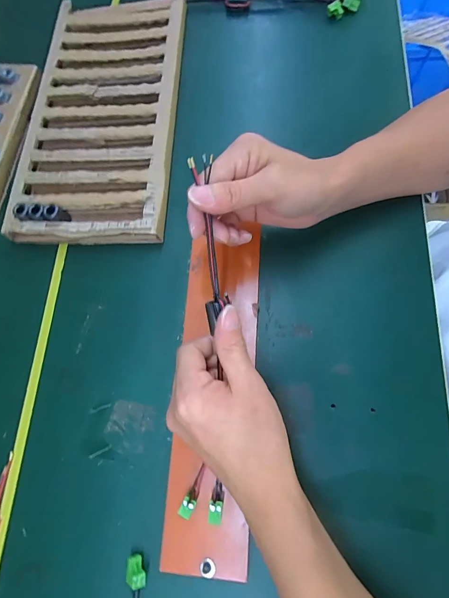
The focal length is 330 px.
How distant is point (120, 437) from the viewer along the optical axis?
12.42 inches

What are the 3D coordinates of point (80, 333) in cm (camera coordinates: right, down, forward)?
(-15.0, 3.6, 34.8)

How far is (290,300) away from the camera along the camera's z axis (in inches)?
13.49

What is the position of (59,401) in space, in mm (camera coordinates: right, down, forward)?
(-162, 101, 329)

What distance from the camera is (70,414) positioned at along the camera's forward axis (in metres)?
0.326

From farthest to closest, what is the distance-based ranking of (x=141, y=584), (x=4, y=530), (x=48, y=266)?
1. (x=48, y=266)
2. (x=4, y=530)
3. (x=141, y=584)

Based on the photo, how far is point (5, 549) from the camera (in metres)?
0.296

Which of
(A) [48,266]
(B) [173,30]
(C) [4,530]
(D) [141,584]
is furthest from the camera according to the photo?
(B) [173,30]

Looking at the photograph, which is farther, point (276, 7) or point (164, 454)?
point (276, 7)

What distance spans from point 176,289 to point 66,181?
0.582 ft

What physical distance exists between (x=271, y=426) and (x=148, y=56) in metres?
0.463

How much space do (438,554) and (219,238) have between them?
307 millimetres

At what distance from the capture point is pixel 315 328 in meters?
0.331

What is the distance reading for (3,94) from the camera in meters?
0.413

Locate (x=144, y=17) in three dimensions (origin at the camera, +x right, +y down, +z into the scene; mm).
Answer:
(-107, -378, 437)

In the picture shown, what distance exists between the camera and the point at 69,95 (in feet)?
1.353

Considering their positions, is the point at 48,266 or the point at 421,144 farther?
the point at 48,266

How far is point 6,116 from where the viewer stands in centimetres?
41.1

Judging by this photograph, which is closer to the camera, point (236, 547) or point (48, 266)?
point (236, 547)

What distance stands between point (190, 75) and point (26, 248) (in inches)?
11.62

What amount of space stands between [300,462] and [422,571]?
117mm

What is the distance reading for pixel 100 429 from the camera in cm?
31.9

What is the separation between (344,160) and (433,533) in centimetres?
31.9
